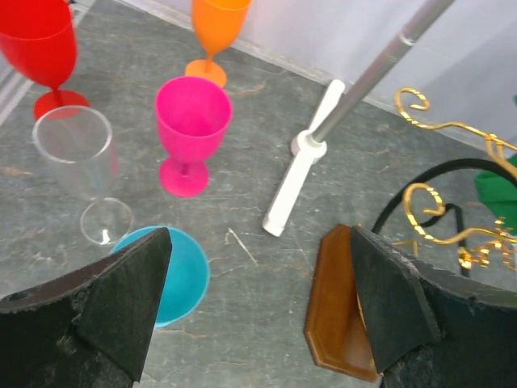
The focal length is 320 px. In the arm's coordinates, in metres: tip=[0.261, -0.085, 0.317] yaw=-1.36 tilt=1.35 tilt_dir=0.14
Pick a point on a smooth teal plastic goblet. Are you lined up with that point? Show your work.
Smooth teal plastic goblet: pixel (187, 275)
Spot straight below the gripper: (207, 286)
Offset right in the image ≈ -0.015 m
Offset up in the image ≈ 0.015 m
Image right, in the arm's axes = (cos(yaw), sin(yaw)) = (cos(-1.36), sin(-1.36)) = (0.209, -0.978)
Image up, in the arm's axes = (-sin(yaw), cos(yaw)) = (0.978, 0.209)
Move = offset right × image right + offset up × image up = -0.015 × (0.209, -0.978) + 0.015 × (0.978, 0.209) = (0.012, 0.018) m
New position = tip + move = (0.261, -0.085) + (0.012, 0.018) = (0.273, -0.067) m
Length of the move = √(0.012² + 0.018²) = 0.022 m
Lined up (within 0.02 m)? 0.022 ≥ 0.02, so no
